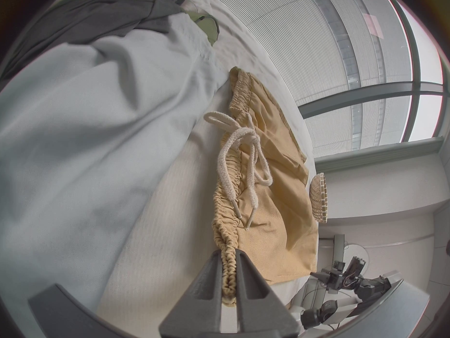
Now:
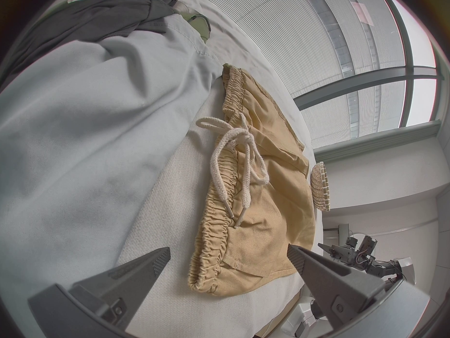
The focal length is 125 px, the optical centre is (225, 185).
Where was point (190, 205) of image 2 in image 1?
[182, 224]
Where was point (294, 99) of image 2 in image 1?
[299, 106]
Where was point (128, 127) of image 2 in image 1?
[116, 144]
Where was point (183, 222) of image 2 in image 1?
[174, 241]
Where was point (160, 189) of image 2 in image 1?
[151, 208]
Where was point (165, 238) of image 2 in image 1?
[155, 257]
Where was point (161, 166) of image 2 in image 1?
[152, 187]
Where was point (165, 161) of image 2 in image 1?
[157, 181]
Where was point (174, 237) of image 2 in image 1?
[164, 257]
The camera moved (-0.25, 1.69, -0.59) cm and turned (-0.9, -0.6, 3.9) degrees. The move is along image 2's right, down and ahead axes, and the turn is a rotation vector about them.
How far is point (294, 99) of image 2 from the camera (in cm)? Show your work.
In image 1: (299, 106)
Lens distortion: too large to triangulate
Depth by eye ≈ 112.7 cm
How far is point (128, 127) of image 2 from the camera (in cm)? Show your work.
In image 1: (116, 144)
Lens distortion: too large to triangulate
Depth by eye ≈ 6.2 cm
